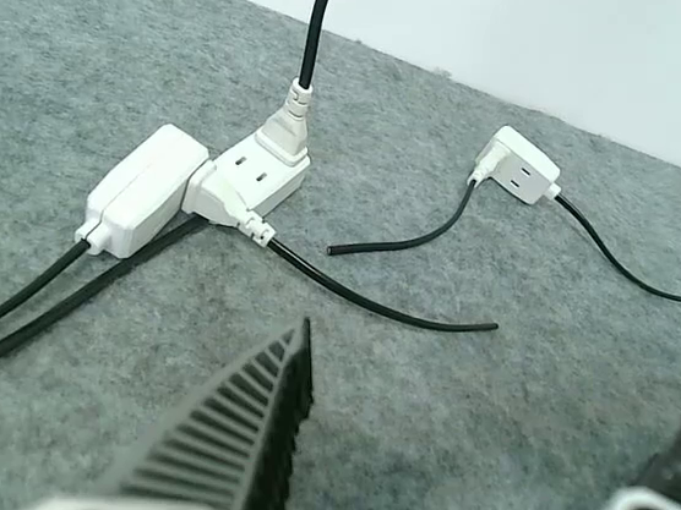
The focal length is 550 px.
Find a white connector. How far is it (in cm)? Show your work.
Location: (510, 160)
Edge pixels: (483, 151), (556, 179)
Apparent size = sqrt((556 - 483)**2 + (179 - 151)**2) = 78 px
True size ~ 5.1 cm
Depth = focal length * true size / apparent size = 550 * 5.1 / 78 = 36.0 cm
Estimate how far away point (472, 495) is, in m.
0.21
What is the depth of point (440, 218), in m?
0.32
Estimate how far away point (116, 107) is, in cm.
26.5
